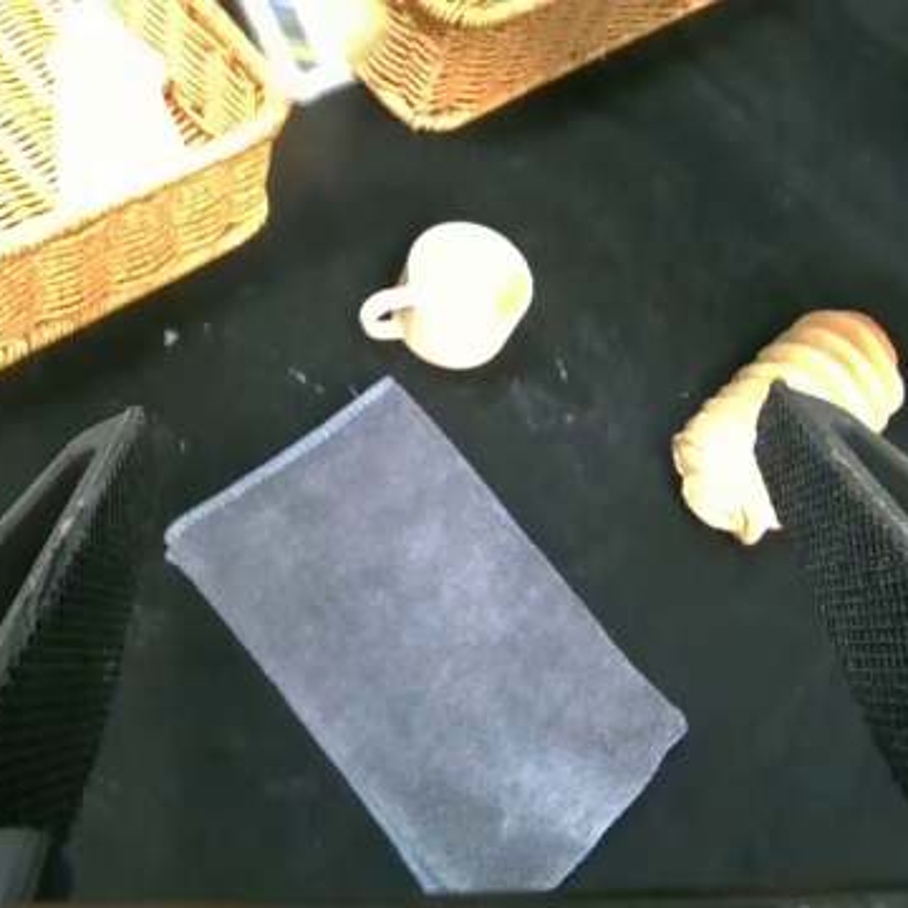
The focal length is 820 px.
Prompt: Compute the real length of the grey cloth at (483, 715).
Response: 17.8 cm

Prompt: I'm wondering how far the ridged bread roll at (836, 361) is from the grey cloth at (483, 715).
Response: 23.8 cm

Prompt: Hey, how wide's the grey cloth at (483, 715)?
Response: 11.1 cm

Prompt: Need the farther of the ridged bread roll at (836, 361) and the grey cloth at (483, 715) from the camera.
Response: the ridged bread roll

